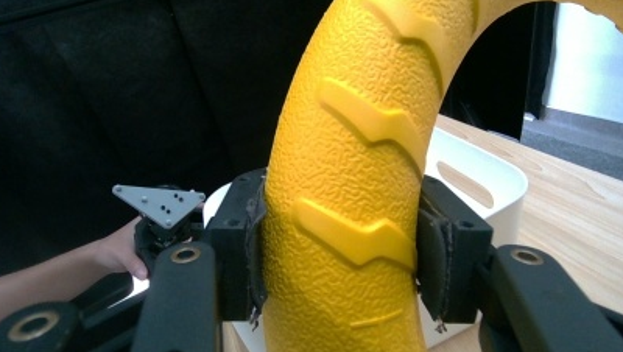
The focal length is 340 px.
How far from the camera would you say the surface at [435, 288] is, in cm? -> Estimated at 7.8 cm.
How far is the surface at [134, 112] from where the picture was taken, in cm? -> I'd estimate 116.8 cm.
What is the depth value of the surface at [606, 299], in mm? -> That's 316 mm.
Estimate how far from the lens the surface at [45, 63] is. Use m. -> I'd estimate 1.004 m.
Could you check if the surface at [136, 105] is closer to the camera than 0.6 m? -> No.
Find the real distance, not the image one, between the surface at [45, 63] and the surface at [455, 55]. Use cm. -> roughly 128.4 cm
